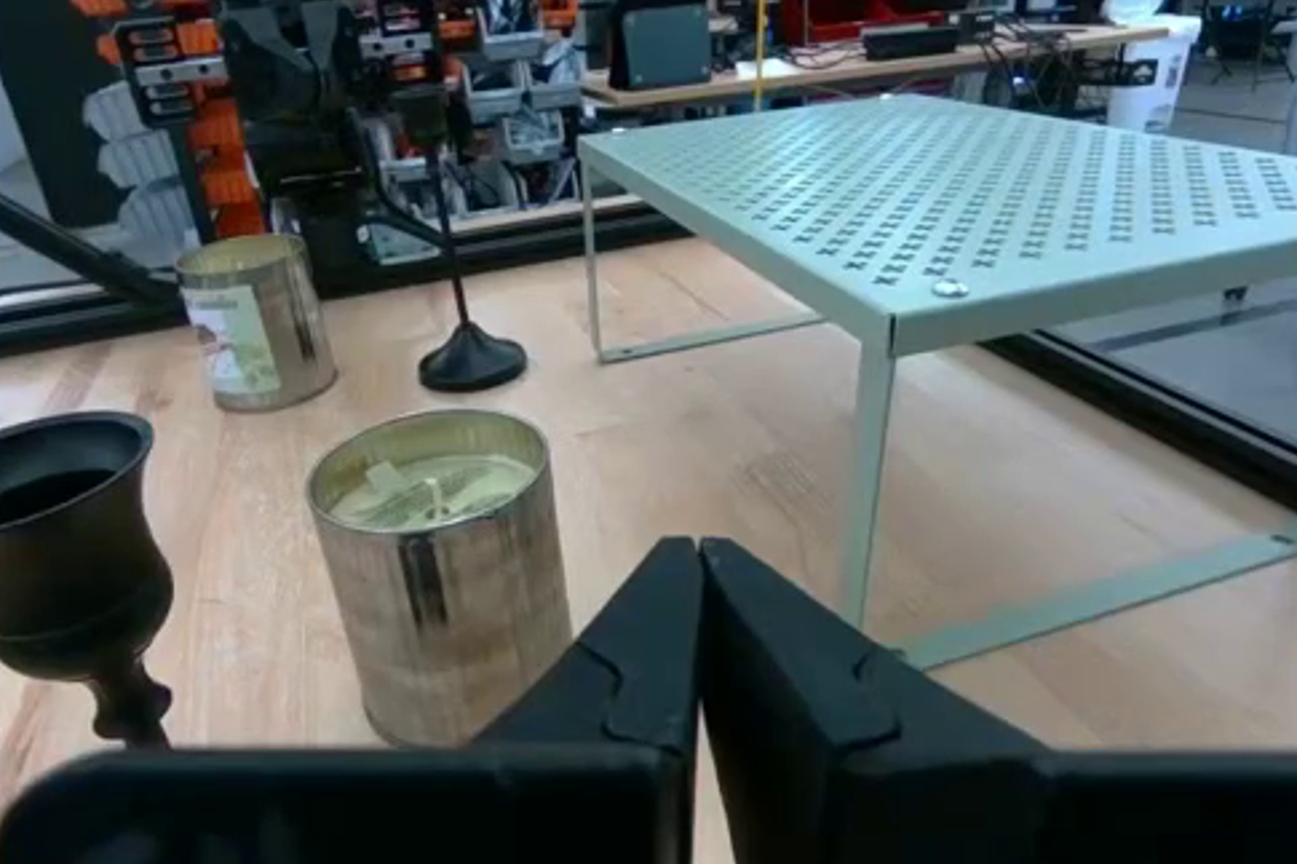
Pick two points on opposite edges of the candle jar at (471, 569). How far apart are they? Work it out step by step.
True size ≈ 6.8 cm
Edges: (340, 605), (557, 546)
Size in the image = √((557 - 340)² + (605 - 546)²) = 225 px
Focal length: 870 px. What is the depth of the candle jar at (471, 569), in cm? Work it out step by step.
Depth = focal length · true size / size in the image = 870 · 6.8 / 225 = 26.3 cm
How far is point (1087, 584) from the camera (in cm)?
31.8
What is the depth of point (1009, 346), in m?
0.502
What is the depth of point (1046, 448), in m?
0.406
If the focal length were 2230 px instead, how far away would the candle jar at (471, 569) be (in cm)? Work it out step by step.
Depth = focal length · true size / size in the image = 2230 · 6.8 / 225 = 67.4 cm
